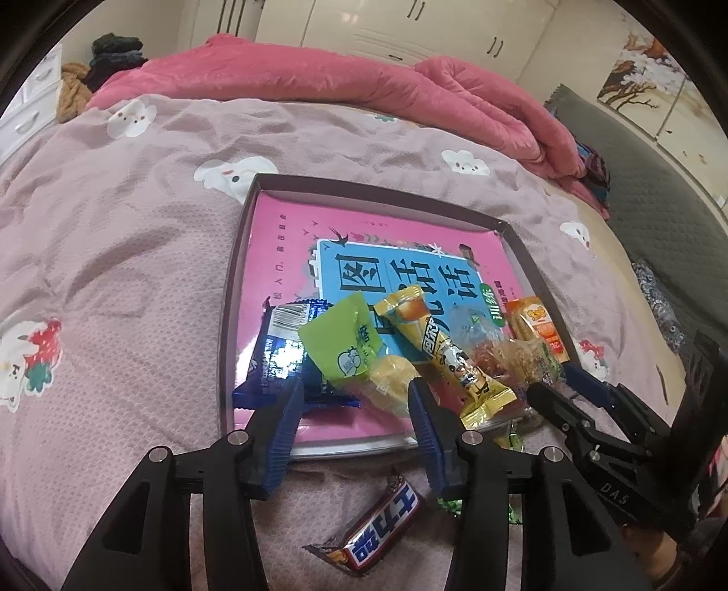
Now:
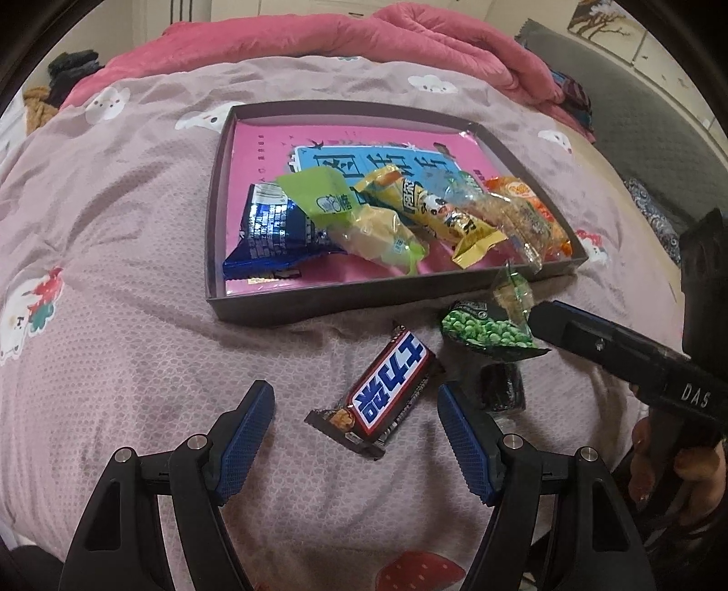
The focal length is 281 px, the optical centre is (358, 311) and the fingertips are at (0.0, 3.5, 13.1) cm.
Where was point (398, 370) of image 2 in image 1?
[390, 519]
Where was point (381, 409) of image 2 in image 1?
[371, 552]
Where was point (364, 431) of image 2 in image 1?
[354, 567]
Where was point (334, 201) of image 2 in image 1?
[355, 355]
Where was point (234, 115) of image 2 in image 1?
[258, 185]
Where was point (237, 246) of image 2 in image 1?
[248, 376]
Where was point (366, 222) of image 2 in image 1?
[384, 379]
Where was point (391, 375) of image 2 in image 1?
[383, 524]
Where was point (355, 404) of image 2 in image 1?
[349, 547]
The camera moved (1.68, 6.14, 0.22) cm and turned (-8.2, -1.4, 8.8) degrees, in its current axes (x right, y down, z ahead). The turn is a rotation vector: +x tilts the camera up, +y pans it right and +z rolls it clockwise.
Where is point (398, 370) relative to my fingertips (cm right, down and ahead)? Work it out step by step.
In image 1: (390, 519)
Lens distortion: too large to triangulate
Depth by eye: about 13.2 cm
Right of the camera = (x - centre x) * depth / focal length = (398 - 358) * 13.2 / 281 = 1.9 cm
Down from the camera = (y - centre y) * depth / focal length = (370 - 311) * 13.2 / 281 = 2.8 cm
From the fingertips = (right, down, depth) - fingertips = (1.9, 2.8, 13.2) - (0.0, 3.5, 13.1) = (1.9, -0.7, 0.1) cm
If I closed now, would that point be between the fingertips? yes
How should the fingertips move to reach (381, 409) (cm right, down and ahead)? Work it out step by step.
In image 1: (371, 552)
Lens distortion: too large to triangulate
Depth by eye: about 11.8 cm
Right of the camera: about 1.0 cm
Down from the camera: about 4.3 cm
From the fingertips = (right, down, depth) - fingertips = (1.0, 4.3, 11.8) - (0.0, 3.5, 13.1) = (1.0, 0.8, -1.3) cm
If I closed now, would that point be between the fingertips? yes
